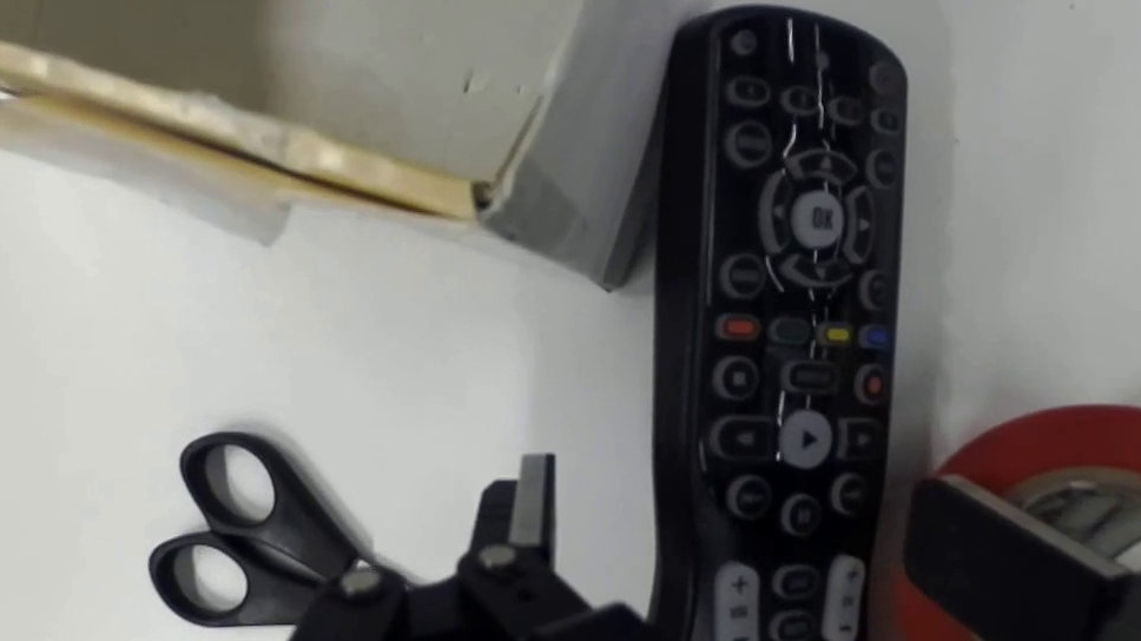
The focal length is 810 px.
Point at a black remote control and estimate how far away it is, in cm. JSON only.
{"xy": [799, 362], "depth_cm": 14.8}
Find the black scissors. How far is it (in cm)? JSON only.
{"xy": [291, 561], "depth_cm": 21.0}
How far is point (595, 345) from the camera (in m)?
0.192
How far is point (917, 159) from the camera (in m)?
0.175
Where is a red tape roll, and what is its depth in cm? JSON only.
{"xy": [1099, 438], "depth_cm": 14.9}
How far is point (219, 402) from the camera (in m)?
0.216
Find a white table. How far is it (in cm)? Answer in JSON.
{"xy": [44, 349], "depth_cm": 22.7}
